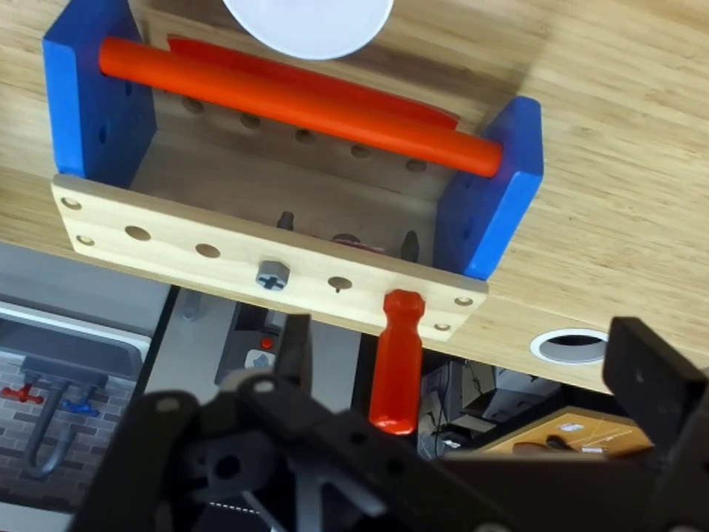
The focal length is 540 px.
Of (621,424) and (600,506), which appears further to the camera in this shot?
(621,424)

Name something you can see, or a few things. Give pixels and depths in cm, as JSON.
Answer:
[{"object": "mug", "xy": [314, 23], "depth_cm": 23.1}]

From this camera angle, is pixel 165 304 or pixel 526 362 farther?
pixel 165 304

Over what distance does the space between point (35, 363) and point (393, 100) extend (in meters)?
0.841

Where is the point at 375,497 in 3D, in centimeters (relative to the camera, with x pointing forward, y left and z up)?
(7.9, -0.3, -3.4)

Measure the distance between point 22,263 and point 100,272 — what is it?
0.336 ft

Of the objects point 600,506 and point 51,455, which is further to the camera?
point 51,455

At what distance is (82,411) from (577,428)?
996mm

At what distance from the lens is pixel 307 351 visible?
0.446ft

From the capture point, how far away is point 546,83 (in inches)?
13.14

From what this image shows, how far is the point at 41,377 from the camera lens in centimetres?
94.2

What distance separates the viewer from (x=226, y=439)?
0.111 metres

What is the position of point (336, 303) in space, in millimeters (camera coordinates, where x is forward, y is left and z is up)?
(350, 12, -24)

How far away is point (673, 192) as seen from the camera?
0.386m

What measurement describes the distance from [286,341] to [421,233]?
10.67 inches

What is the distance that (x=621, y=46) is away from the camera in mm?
307

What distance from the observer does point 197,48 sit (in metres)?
0.350

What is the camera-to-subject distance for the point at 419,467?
85mm
